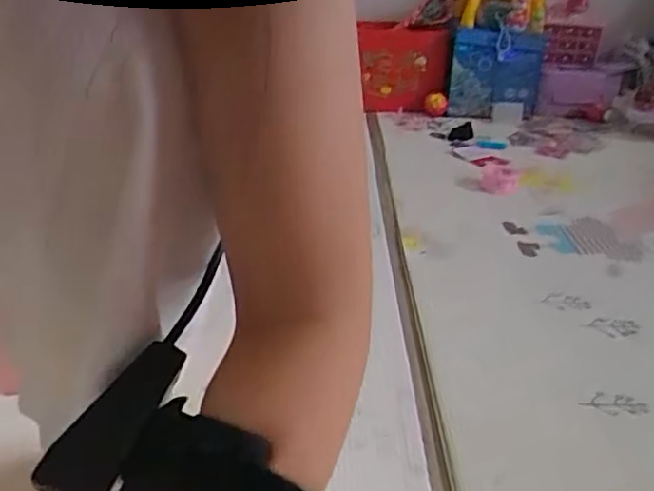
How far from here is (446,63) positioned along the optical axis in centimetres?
178.8

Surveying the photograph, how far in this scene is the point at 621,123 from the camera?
1.67 metres

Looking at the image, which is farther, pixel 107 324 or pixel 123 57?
pixel 107 324

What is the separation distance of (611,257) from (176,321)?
0.94 meters

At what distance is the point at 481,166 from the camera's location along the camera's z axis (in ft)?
4.40

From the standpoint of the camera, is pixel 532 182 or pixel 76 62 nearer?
pixel 76 62

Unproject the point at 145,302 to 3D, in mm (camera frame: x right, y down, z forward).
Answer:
(-77, 24, 271)

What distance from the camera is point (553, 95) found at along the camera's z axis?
5.612 ft

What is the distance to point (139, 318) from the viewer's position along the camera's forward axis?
0.27 meters

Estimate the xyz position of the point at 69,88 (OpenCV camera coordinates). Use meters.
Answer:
(-0.088, -0.054, 0.218)

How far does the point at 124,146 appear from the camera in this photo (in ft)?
0.74

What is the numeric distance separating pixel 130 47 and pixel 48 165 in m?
0.05

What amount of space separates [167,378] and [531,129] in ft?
5.12

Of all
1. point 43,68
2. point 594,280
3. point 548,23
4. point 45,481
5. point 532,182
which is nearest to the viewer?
point 43,68

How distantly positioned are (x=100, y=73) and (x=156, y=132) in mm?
27

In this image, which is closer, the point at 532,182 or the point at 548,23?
the point at 532,182

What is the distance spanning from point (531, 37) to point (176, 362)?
5.358ft

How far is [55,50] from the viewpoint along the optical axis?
8.45 inches

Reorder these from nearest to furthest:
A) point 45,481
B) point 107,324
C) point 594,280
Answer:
point 45,481 < point 107,324 < point 594,280

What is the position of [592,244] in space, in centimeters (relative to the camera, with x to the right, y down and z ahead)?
(46.8, -0.2, 109.3)

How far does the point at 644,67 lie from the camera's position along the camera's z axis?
5.452 ft

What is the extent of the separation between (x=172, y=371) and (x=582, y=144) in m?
1.54

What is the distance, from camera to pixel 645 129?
1.65 meters
